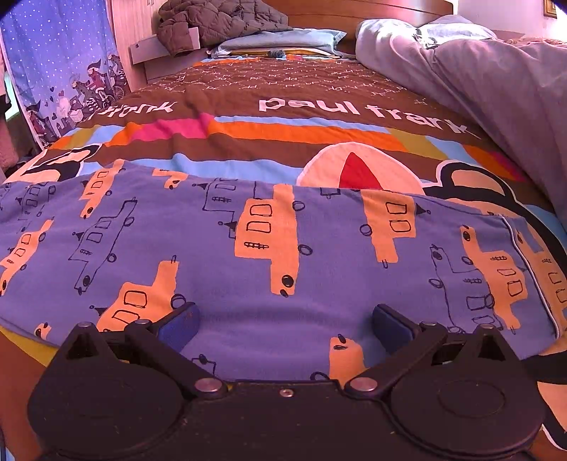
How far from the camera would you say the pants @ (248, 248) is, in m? 0.176 meters
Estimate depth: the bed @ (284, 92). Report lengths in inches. 19.2 inches
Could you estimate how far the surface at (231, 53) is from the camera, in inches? 42.5 inches
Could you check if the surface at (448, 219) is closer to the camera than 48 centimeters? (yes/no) yes
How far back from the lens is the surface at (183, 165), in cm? 25.9 centimeters
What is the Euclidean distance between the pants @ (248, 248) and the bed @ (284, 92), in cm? 44.7 centimeters
